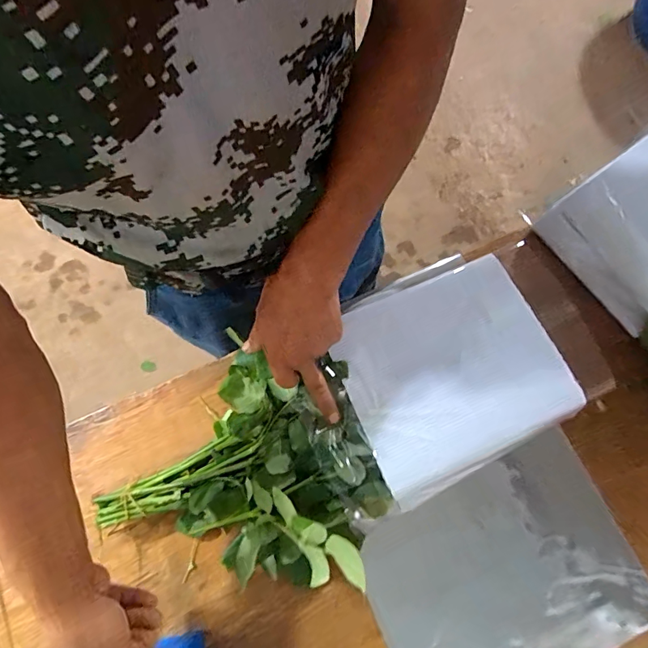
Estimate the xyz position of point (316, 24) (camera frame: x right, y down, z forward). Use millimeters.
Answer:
(-4, -164, 237)

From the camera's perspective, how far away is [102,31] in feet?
0.61

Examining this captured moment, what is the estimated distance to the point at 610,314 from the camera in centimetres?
59.1

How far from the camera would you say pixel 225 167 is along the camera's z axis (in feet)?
0.97

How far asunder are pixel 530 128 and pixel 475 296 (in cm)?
134.0

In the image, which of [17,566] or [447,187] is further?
[447,187]

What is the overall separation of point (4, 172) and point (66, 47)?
3.58 inches

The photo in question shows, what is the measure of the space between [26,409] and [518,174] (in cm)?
156.4

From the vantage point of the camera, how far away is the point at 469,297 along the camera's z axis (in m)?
0.48

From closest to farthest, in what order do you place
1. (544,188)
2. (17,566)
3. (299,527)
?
(17,566) → (299,527) → (544,188)

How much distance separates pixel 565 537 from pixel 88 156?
0.61 meters

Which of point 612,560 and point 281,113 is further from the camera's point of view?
point 612,560

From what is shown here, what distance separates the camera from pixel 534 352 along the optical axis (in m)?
0.42

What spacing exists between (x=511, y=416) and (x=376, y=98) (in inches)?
12.13

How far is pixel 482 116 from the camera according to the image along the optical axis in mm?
1541

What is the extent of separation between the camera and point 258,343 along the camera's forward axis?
17.88 inches

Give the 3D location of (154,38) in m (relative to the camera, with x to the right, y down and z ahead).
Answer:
(-0.081, -0.136, 0.205)

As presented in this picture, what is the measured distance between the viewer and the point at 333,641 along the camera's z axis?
0.49 meters

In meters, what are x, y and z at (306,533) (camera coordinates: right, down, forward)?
(-0.017, 0.198, 0.408)

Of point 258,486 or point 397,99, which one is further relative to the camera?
point 258,486

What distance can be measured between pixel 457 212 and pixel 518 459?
3.475 ft

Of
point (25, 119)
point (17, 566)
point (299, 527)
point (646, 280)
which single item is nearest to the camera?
point (25, 119)

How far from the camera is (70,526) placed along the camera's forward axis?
0.37 metres
